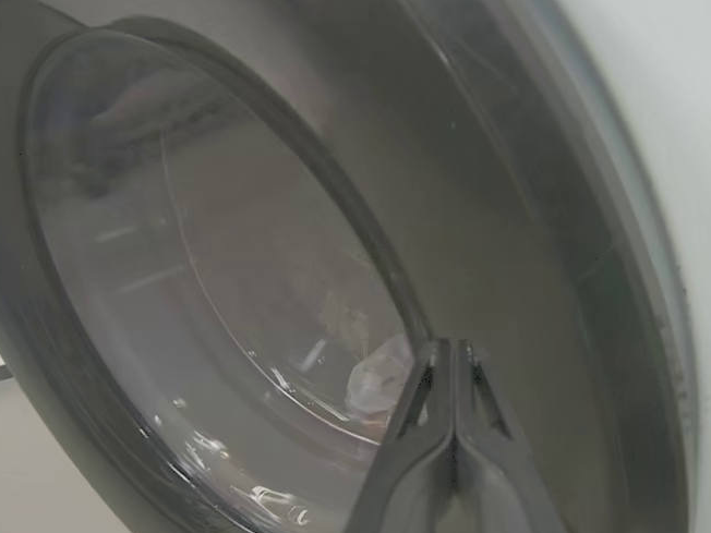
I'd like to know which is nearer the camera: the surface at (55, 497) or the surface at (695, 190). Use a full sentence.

Depth-wise, of the surface at (55, 497) and the surface at (695, 190), the nearer is the surface at (695, 190).

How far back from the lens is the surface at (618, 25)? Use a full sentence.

From the lens, the surface at (618, 25) is about 0.100 meters away.

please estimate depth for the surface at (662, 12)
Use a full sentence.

The surface at (662, 12) appears at a camera distance of 0.095 meters.

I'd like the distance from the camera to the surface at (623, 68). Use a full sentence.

As far as I can tell, the surface at (623, 68) is 0.101 meters from the camera.

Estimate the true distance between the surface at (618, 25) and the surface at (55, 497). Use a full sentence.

The straight-line distance between the surface at (618, 25) and the surface at (55, 497) is 1.144 meters.

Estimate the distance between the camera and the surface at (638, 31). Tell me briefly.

The depth at the surface at (638, 31) is 0.099 meters.

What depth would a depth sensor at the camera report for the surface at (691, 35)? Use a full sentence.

The surface at (691, 35) has a depth from the camera of 0.093 meters.

